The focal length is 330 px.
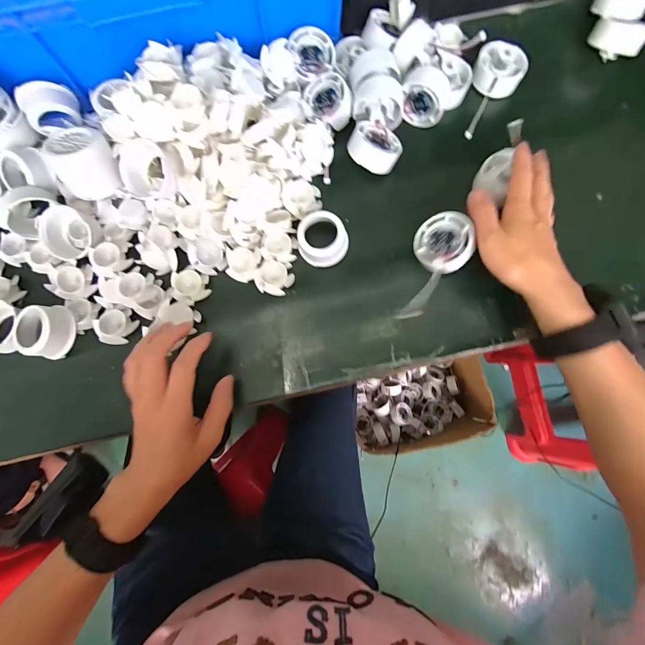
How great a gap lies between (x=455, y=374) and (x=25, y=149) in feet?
3.273

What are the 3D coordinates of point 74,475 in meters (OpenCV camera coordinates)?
(-0.213, 0.132, 0.283)

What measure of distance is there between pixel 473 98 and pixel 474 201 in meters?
0.177

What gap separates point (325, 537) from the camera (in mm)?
500

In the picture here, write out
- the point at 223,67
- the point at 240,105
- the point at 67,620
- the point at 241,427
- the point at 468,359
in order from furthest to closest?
the point at 241,427 > the point at 468,359 > the point at 223,67 > the point at 240,105 > the point at 67,620

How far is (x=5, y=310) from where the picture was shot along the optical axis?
1.114 ft

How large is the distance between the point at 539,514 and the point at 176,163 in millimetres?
1230

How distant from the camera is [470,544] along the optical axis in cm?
96.4

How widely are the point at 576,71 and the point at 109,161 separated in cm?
57.1

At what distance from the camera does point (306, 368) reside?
0.341 meters

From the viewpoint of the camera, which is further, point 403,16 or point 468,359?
point 468,359

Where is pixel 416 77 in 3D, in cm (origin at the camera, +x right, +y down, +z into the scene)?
(10.2, -26.5, 35.5)

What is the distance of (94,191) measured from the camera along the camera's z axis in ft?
1.132

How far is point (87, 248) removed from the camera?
1.125 ft

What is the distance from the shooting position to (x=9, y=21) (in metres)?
0.304

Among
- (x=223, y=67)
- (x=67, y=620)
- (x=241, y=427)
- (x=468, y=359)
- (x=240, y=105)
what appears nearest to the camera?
(x=67, y=620)

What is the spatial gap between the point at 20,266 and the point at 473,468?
44.43 inches

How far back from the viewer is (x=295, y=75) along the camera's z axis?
372 millimetres

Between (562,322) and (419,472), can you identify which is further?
(419,472)

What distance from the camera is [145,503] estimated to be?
0.876ft

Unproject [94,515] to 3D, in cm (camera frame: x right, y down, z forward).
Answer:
(-18.9, 16.0, 27.2)

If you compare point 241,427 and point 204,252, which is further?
point 241,427

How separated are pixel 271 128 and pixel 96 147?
0.574 feet
